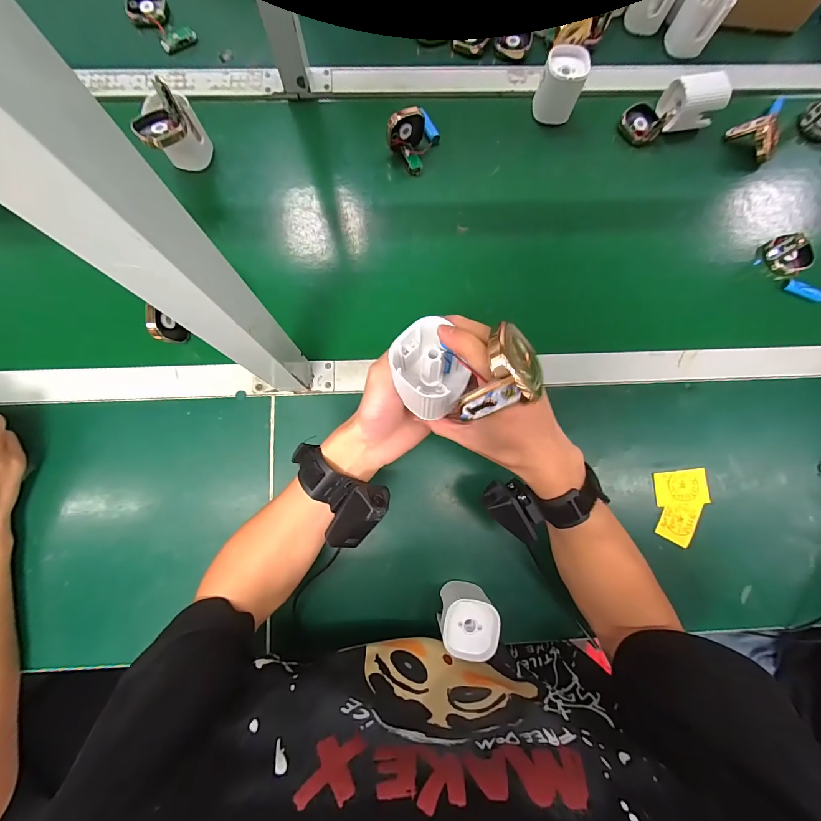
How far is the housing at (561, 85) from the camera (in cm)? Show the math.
Edges: (575, 45), (547, 125)
True size ~ 12.0 cm
Size in pixels = sqrt((575 - 547)**2 + (125 - 45)**2) = 85 px
Focal length ~ 360 px
Distance = focal length * true size / size in pixels = 360 * 12.0 / 85 = 50.8 cm
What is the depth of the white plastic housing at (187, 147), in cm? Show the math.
Edges: (155, 91), (200, 171)
True size ~ 12.0 cm
Size in pixels = sqrt((200 - 155)**2 + (171 - 91)**2) = 92 px
Distance = focal length * true size / size in pixels = 360 * 12.0 / 92 = 47.0 cm
